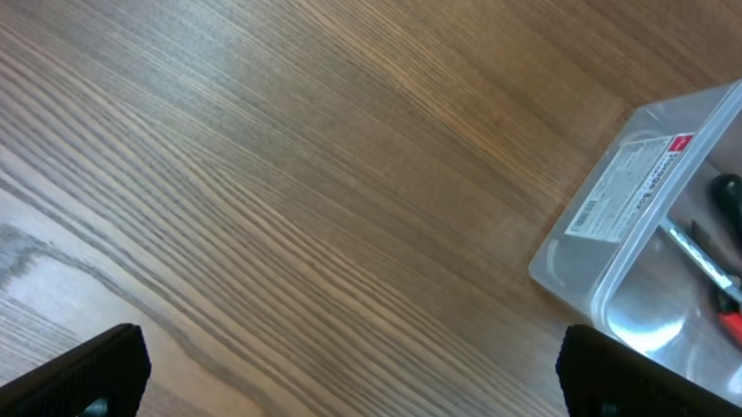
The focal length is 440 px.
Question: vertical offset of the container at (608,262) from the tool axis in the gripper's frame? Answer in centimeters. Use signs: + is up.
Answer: -7

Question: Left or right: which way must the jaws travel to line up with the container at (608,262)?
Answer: right

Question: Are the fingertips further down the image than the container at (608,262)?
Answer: yes

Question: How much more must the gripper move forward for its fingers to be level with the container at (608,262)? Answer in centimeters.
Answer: 13

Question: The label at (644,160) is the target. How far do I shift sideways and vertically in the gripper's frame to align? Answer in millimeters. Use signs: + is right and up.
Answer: [184, -31]

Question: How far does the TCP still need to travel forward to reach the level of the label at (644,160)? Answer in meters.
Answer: 0.19

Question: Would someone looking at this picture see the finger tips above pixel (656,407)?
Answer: yes

